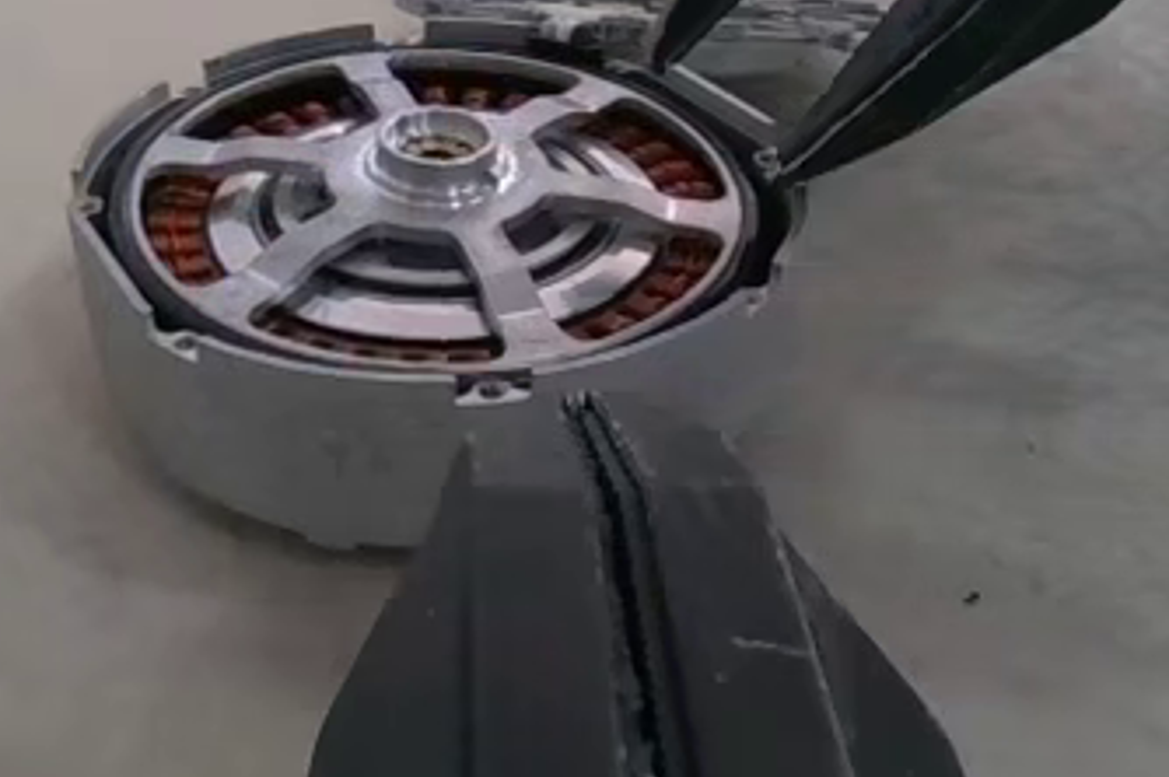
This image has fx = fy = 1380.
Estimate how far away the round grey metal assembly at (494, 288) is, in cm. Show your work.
Actual span ≈ 7.9 cm
Edges: (82, 288), (768, 288)
Span in pixels = 768 - 82 = 686 px
Distance from the camera = focal length × actual span / span in pixels = 1380 × 7.9 / 686 = 15.9 cm
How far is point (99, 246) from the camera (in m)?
0.156
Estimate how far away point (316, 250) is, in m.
0.161
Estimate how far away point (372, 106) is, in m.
0.193
